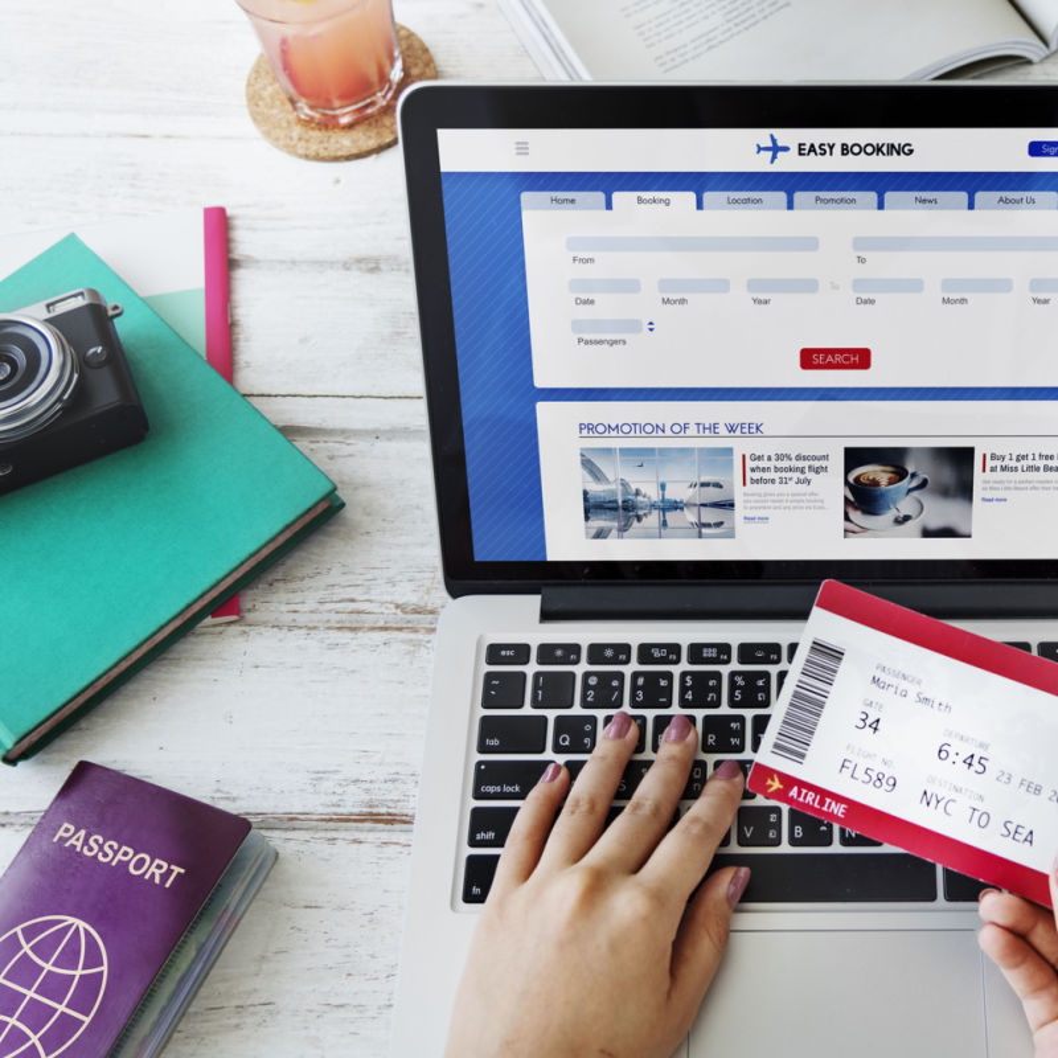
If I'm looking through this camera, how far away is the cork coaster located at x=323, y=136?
79.7 cm
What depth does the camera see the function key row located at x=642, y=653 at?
66.9 cm
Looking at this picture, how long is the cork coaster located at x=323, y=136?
9.0 cm
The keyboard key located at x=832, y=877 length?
8.4 cm
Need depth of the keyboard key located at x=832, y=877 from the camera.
62.3 cm
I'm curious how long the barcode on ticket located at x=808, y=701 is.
4.8 cm
